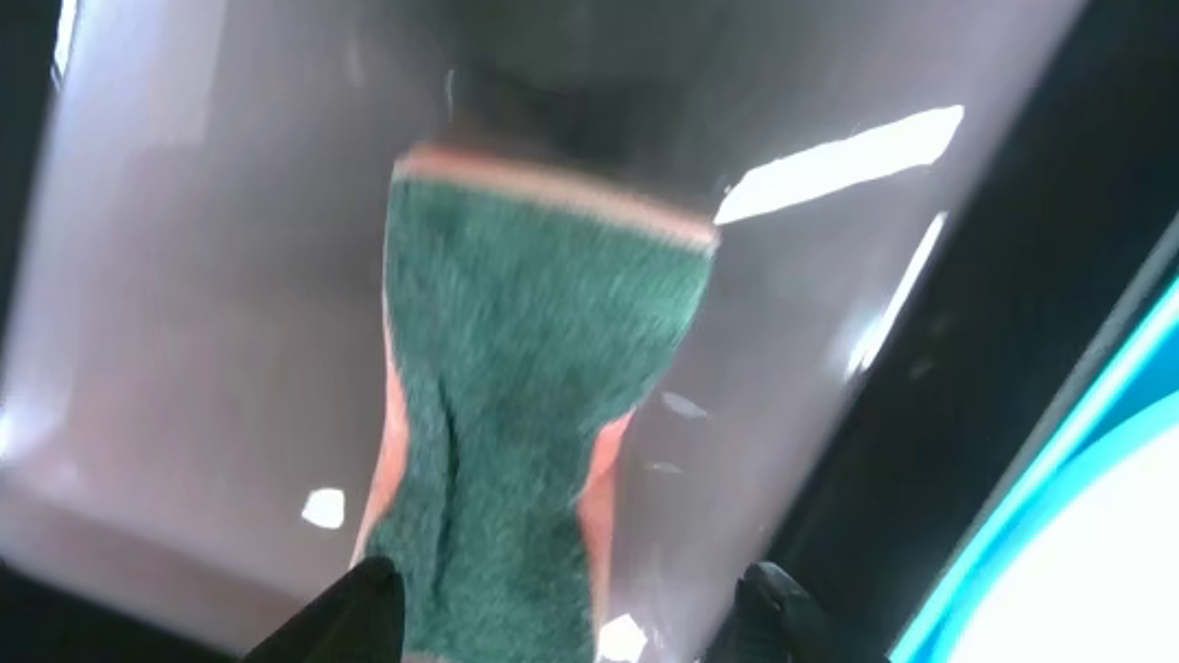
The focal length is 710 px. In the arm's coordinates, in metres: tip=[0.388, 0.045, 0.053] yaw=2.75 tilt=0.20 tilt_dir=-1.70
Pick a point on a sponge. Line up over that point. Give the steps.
Sponge: pixel (523, 432)
Going straight down, the gripper lands at: (573, 490)
Error right in the picture: about -0.009 m
Error up in the picture: about 0.011 m
Picture right, in the arm's axes = (cos(yaw), sin(yaw)) = (cos(2.75), sin(2.75)) = (-0.924, 0.382)
Picture up, in the arm's axes = (-sin(yaw), cos(yaw)) = (-0.382, -0.924)
Move = error right * picture right + error up * picture up = -0.009 * (-0.924, 0.382) + 0.011 * (-0.382, -0.924) = (0.004, -0.014) m
Target = tip + move = (0.388, 0.045) + (0.004, -0.014) = (0.392, 0.031) m
Distance to move = sqrt(0.004^2 + (-0.014)^2) = 0.015 m
Already lined up (within 0.02 m)? 0.015 < 0.02, so yes
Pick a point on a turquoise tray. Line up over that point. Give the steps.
Turquoise tray: pixel (1134, 397)
Going straight down, the gripper lands at: (573, 490)
Error right in the picture: about 0.102 m
Error up in the picture: about 0.015 m
Picture right, in the arm's axes = (cos(yaw), sin(yaw)) = (cos(2.75), sin(2.75)) = (-0.924, 0.382)
Picture up, in the arm's axes = (-sin(yaw), cos(yaw)) = (-0.382, -0.924)
Move = error right * picture right + error up * picture up = 0.102 * (-0.924, 0.382) + 0.015 * (-0.382, -0.924) = (-0.100, 0.025) m
Target = tip + move = (0.388, 0.045) + (-0.100, 0.025) = (0.288, 0.070) m
Distance to move = sqrt((-0.100)^2 + 0.025^2) = 0.103 m
Already lined up (within 0.02 m)? 0.103 >= 0.02, so no
